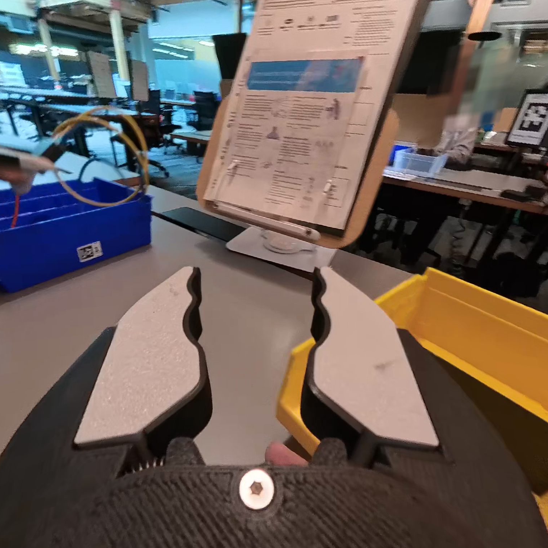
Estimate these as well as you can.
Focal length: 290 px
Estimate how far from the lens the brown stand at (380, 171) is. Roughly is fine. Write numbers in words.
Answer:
forty-seven centimetres
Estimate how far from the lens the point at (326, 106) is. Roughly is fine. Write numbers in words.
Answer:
fifty-one centimetres
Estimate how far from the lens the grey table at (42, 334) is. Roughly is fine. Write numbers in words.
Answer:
thirty-six centimetres
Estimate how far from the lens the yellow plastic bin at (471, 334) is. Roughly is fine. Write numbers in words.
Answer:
forty centimetres
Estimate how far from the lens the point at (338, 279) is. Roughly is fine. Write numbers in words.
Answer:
twelve centimetres
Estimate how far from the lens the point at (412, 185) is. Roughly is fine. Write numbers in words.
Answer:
one hundred fifty-two centimetres
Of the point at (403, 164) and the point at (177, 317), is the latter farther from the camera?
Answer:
nope
